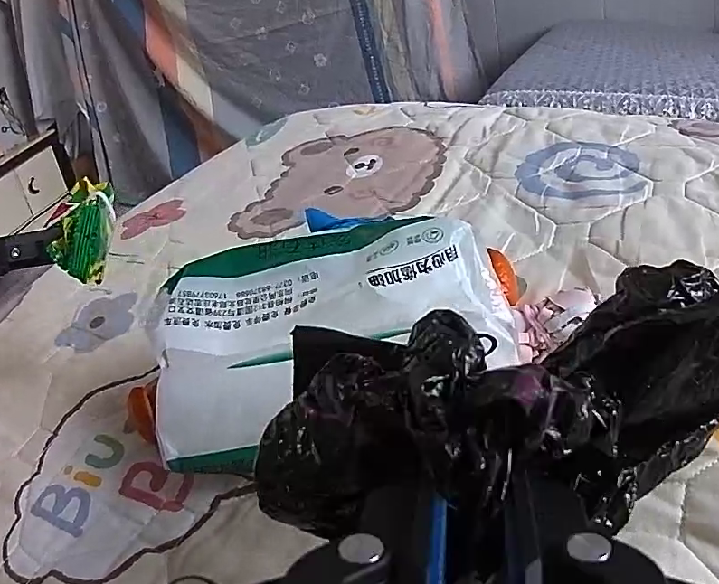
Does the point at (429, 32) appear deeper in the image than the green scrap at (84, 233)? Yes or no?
Yes
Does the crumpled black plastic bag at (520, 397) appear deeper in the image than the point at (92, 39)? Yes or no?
No
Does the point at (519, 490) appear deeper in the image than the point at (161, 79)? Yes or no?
No
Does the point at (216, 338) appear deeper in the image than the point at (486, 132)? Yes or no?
No
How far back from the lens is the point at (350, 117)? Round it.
About 26 inches
